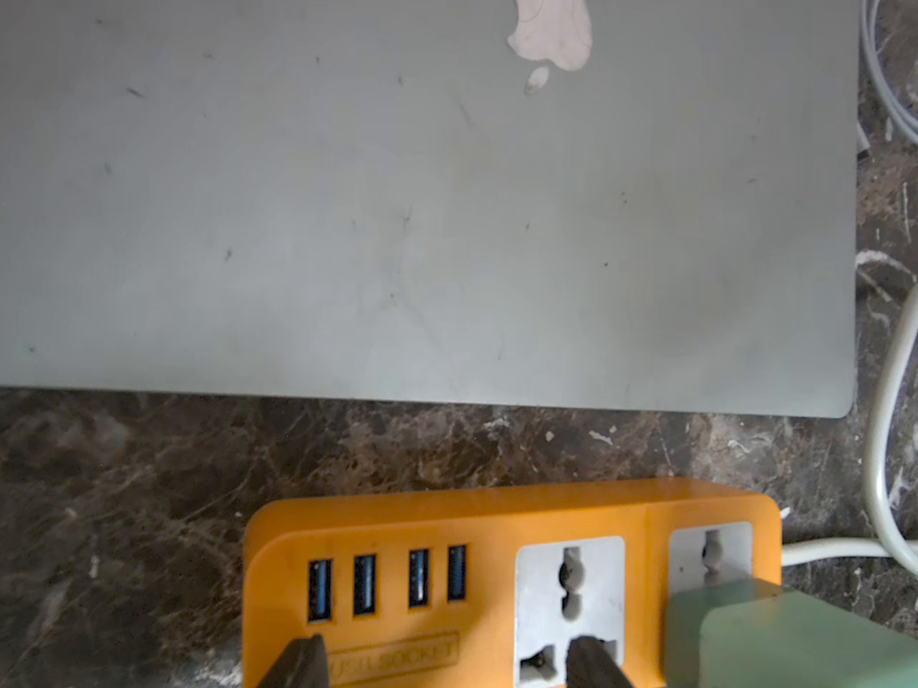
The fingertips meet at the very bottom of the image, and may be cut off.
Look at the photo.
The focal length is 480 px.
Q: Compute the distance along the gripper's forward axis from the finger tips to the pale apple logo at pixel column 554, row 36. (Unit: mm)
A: 108 mm from the fingertips.
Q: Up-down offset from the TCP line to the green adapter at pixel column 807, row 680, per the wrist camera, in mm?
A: Around 7 mm down, I think.
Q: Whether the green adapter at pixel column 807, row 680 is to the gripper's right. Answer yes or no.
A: Yes
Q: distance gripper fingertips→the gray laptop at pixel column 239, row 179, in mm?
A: My estimate: 107 mm.
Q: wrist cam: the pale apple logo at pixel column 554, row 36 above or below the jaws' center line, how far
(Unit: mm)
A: Nudge it 112 mm up.
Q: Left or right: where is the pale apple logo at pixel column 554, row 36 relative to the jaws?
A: The answer is right.
